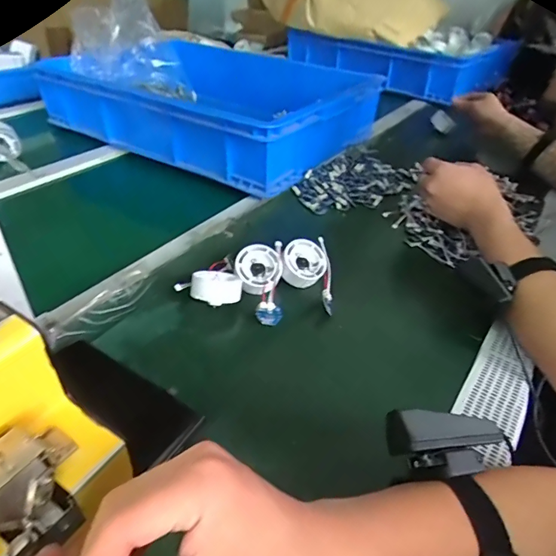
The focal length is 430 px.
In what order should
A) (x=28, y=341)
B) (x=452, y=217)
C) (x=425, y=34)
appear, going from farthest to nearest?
1. (x=425, y=34)
2. (x=452, y=217)
3. (x=28, y=341)

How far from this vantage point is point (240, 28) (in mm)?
1855

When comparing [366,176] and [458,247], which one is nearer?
[458,247]

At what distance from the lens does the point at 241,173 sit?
67.5 centimetres

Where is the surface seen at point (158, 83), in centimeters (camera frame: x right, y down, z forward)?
(-26.4, -43.0, 94.4)

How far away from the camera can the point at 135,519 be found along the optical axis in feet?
0.60

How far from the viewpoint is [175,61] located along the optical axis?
94.5 cm

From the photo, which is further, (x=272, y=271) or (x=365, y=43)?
(x=365, y=43)

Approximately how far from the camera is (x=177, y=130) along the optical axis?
2.318 feet

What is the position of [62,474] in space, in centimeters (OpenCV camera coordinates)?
(-12.5, 11.5, 24.8)

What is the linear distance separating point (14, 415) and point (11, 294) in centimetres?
15.9

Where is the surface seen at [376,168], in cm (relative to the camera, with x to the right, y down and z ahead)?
(18.1, -20.2, 78.4)

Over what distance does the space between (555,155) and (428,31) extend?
744mm

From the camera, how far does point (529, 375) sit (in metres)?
0.42

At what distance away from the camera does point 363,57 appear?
1227 mm

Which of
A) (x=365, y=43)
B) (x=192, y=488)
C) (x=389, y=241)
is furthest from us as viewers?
(x=365, y=43)

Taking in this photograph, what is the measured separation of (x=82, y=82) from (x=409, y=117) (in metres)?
0.70

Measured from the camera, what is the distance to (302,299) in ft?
1.62

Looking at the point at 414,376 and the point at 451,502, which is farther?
the point at 414,376

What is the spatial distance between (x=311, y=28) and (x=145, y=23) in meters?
0.53

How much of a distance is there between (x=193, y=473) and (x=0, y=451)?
0.377ft

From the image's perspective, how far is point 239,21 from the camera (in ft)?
6.12

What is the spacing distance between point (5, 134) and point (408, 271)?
0.72 m
